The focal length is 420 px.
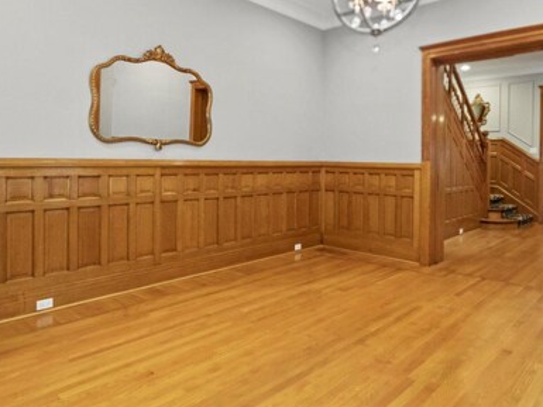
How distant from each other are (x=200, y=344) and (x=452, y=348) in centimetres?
163

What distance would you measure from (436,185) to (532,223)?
4415 mm

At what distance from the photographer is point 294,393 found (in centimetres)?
229

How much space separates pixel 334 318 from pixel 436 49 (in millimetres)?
3312

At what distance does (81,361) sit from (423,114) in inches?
164

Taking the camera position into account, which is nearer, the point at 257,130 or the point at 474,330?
the point at 474,330

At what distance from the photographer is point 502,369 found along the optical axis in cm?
252

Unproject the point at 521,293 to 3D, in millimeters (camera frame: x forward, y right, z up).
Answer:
(3922, 2298, -818)

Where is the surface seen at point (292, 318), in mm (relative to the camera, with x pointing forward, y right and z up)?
(3325, 166, -870)

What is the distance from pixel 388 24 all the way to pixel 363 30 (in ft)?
0.54

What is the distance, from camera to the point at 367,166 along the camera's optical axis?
5425 mm

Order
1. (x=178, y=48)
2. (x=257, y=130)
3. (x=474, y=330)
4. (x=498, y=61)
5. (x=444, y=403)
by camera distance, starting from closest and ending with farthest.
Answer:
1. (x=444, y=403)
2. (x=474, y=330)
3. (x=178, y=48)
4. (x=257, y=130)
5. (x=498, y=61)

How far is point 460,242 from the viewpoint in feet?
20.6

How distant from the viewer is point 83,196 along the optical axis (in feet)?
12.1

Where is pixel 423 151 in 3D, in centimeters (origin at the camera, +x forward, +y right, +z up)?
(492, 180, 63)

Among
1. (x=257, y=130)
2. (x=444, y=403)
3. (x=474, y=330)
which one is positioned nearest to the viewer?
(x=444, y=403)

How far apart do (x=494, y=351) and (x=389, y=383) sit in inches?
34.1

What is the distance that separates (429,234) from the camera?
4.91 m

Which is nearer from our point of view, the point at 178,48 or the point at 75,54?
the point at 75,54

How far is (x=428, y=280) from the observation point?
171 inches

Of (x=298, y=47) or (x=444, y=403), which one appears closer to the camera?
(x=444, y=403)

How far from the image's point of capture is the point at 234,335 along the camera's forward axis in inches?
119

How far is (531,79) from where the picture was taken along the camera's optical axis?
8613 mm
